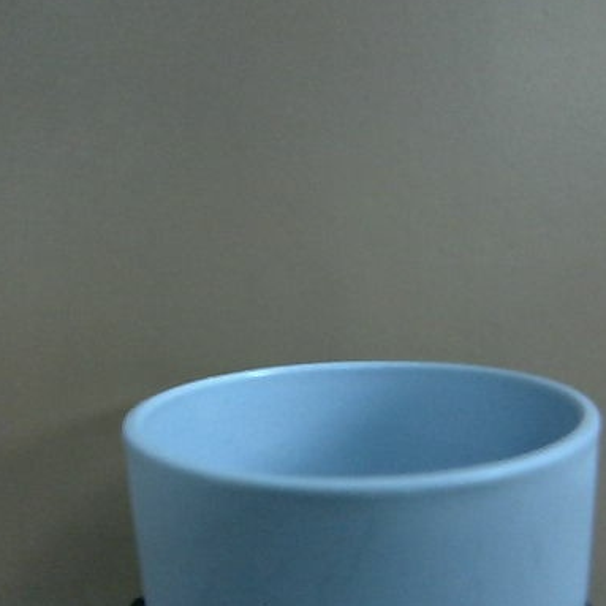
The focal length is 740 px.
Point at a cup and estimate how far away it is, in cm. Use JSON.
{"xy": [364, 532], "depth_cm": 11.3}
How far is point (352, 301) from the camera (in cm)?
17.7
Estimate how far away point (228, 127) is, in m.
0.17
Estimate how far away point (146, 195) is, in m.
0.17
